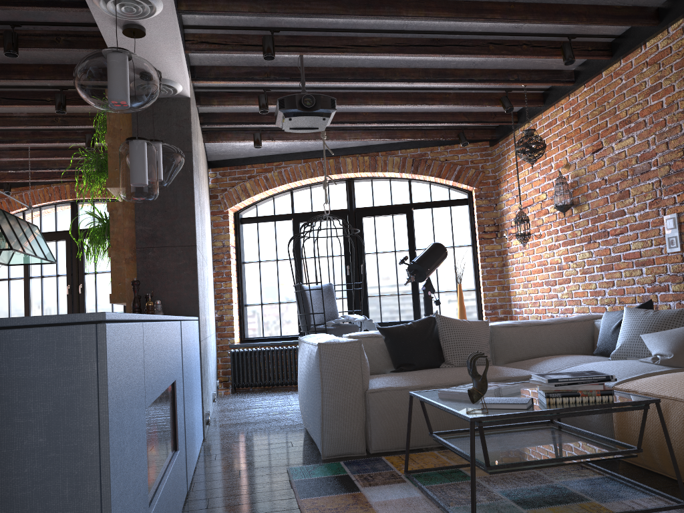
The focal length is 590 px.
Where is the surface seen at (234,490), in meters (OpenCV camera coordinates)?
(-0.51, 1.09, 2.81)

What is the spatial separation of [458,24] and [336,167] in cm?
303

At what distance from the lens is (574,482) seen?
2575 millimetres

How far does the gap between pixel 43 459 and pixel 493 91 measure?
16.6 feet

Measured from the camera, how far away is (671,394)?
2.57 m

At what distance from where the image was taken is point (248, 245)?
1760 inches

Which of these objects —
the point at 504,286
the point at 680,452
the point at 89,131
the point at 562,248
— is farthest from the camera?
the point at 504,286

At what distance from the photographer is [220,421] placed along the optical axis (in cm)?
475

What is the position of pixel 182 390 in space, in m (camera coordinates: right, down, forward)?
(-0.75, 0.62, 2.80)

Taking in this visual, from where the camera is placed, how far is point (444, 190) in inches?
1753

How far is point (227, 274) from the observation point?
7.03 metres

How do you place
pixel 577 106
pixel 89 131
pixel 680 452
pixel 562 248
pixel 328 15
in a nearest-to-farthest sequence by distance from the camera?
pixel 680 452 → pixel 328 15 → pixel 577 106 → pixel 562 248 → pixel 89 131

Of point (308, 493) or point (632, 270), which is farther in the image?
point (632, 270)

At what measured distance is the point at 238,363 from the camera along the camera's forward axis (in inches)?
265

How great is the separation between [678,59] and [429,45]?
1.65 m

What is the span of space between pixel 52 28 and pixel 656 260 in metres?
4.36

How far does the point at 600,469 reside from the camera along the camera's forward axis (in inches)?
105

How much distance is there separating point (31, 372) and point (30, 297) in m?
7.08

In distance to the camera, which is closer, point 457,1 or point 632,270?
point 457,1

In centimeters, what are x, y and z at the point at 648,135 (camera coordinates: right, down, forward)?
(219, -89, 423)

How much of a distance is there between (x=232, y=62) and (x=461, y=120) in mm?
2497

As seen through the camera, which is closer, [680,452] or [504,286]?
[680,452]

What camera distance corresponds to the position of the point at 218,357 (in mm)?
6970
